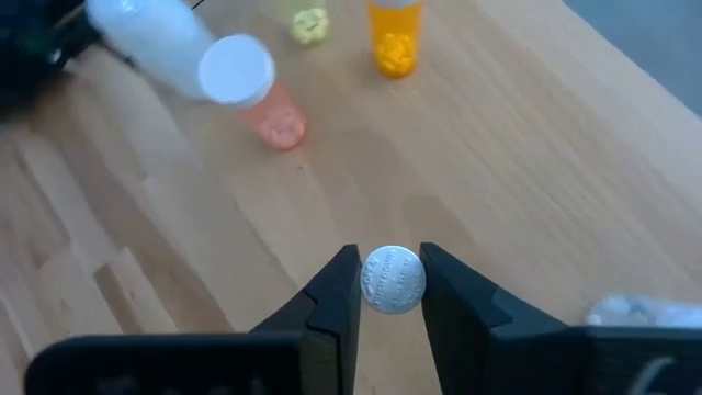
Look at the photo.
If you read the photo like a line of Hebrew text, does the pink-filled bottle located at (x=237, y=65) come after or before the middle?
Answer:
after
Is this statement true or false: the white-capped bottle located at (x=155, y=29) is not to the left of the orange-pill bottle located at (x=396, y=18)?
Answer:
false
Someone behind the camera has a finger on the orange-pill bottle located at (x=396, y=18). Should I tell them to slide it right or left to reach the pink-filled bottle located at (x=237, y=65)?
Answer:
left
